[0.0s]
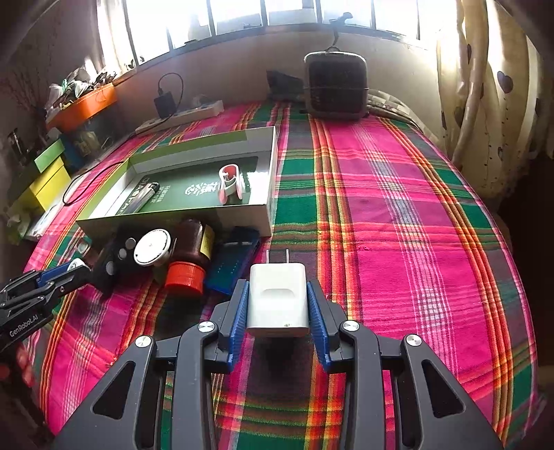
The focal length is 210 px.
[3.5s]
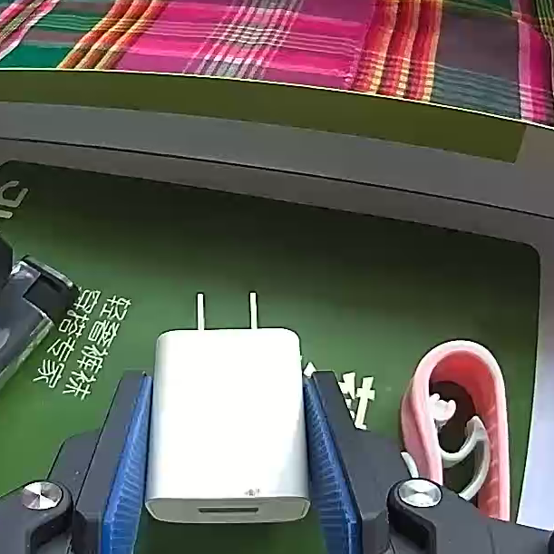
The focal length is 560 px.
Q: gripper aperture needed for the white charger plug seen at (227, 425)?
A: 32 mm
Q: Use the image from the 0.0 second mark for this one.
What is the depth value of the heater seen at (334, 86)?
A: 298 mm
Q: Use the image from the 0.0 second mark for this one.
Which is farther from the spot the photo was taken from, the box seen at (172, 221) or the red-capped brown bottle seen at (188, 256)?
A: the box
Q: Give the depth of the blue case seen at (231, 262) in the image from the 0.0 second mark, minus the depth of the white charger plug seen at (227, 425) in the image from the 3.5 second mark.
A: 37 mm
